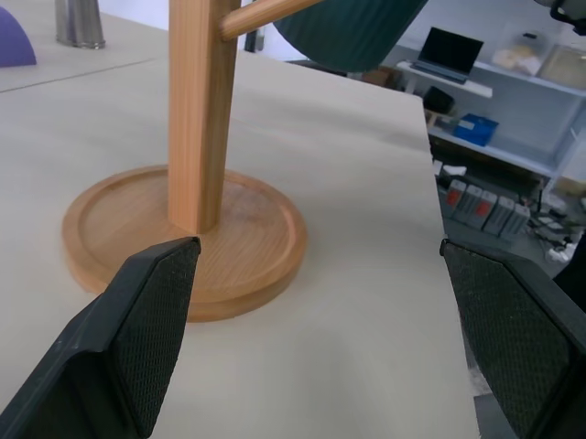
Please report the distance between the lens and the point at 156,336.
2.9 in
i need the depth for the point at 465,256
3.7 in
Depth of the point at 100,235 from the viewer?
7.1 in
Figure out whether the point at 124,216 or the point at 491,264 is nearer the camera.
the point at 491,264
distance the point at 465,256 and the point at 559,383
1.5 in
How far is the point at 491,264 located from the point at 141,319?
3.0 in
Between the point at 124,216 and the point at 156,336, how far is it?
5.5 in
